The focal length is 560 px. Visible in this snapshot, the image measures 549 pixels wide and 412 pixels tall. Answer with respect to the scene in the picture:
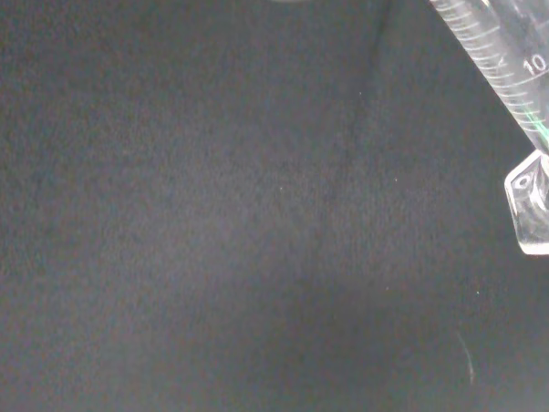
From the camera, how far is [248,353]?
13.96 inches

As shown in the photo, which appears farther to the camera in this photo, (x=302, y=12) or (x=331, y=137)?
(x=331, y=137)

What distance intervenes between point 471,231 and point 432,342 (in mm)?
87

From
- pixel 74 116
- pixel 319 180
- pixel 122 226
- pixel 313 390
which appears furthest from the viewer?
pixel 313 390

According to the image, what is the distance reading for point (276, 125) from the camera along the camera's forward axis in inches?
11.93

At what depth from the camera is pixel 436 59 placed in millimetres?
317

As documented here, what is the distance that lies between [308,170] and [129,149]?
0.328ft

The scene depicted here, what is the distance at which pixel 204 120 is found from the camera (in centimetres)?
29.0

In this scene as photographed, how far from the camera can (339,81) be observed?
0.305 m

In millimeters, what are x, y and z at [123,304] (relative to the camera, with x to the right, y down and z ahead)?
(-85, 56, 316)

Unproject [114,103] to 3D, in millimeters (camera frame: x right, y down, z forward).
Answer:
(-78, -50, 274)

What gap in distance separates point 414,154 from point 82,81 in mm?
191

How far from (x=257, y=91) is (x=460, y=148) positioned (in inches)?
5.37

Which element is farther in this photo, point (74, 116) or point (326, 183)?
point (326, 183)

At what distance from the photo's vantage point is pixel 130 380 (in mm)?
335

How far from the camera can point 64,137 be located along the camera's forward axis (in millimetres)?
273

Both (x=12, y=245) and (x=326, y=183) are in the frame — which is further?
(x=326, y=183)

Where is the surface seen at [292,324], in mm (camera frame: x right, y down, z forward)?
(11, 76, 357)

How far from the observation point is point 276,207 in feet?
1.057

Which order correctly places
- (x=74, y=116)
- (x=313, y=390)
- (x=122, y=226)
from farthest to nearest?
(x=313, y=390)
(x=122, y=226)
(x=74, y=116)

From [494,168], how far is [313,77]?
14.2 cm

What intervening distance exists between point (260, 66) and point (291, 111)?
30 millimetres

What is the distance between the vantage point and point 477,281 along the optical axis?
392 millimetres
